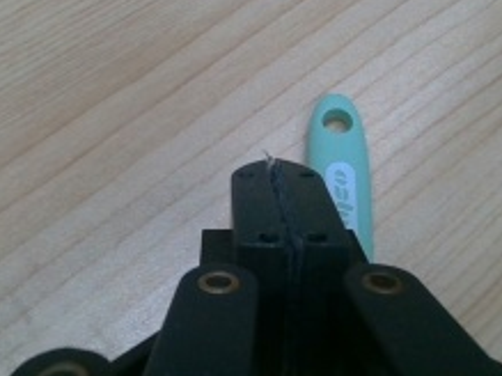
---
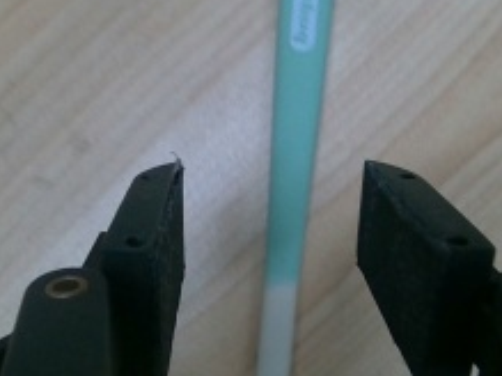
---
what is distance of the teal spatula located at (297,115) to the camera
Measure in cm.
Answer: 14.4
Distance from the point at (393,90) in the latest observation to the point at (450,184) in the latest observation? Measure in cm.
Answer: 3.1
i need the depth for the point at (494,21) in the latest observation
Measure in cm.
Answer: 14.5
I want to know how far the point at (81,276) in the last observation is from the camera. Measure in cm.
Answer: 7.3
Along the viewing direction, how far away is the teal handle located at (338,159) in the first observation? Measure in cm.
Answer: 11.7
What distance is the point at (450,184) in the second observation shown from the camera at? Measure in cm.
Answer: 14.3
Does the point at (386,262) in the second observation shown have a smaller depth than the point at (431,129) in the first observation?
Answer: Yep.
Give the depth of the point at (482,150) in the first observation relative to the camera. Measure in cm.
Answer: 13.3
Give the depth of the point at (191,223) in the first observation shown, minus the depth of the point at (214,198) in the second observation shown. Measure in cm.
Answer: -2.1
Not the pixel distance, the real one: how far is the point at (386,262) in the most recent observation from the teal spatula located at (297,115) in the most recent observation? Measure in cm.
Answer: 6.3
